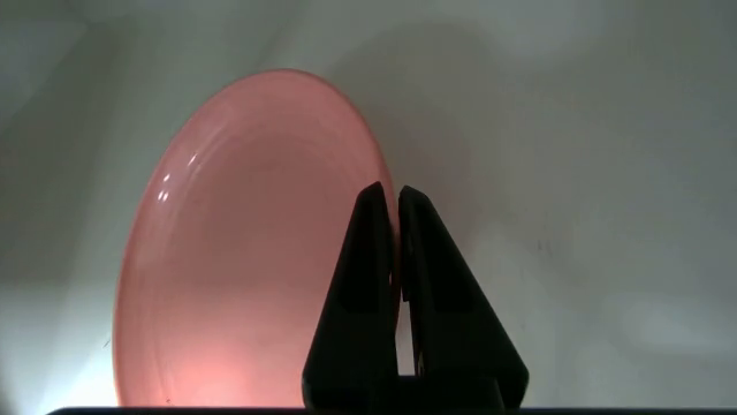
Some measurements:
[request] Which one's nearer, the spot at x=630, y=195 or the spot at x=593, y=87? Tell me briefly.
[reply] The spot at x=630, y=195.
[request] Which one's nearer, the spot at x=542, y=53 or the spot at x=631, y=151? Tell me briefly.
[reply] The spot at x=631, y=151.
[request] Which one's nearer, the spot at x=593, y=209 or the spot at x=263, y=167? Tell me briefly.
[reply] The spot at x=593, y=209.
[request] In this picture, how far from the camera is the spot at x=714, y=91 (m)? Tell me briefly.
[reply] Around 0.123 metres.
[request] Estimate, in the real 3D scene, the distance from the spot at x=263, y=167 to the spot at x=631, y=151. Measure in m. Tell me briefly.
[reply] Looks like 0.141 metres.
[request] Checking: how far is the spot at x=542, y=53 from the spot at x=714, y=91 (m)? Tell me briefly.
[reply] approx 0.059 metres
